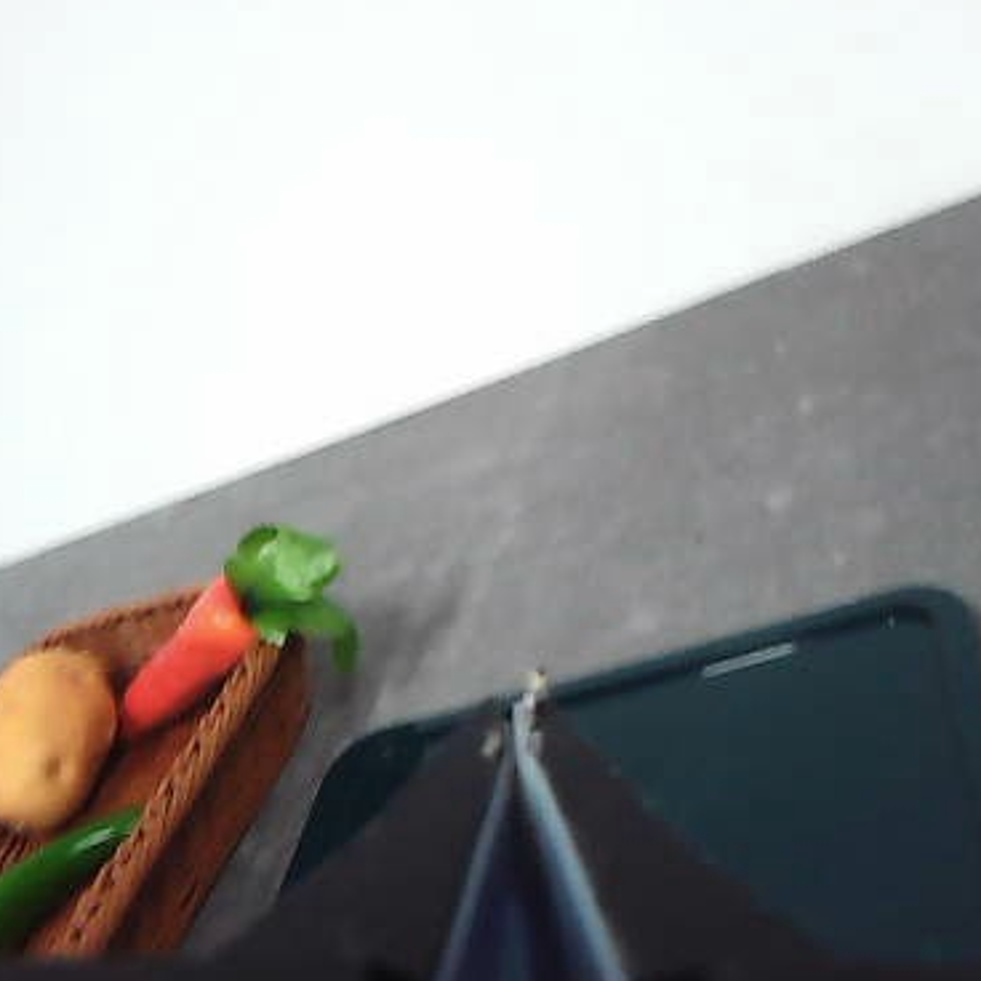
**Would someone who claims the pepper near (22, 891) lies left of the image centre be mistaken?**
No

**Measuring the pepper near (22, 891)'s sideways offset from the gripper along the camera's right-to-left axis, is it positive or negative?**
Positive

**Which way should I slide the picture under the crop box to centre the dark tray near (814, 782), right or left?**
Left

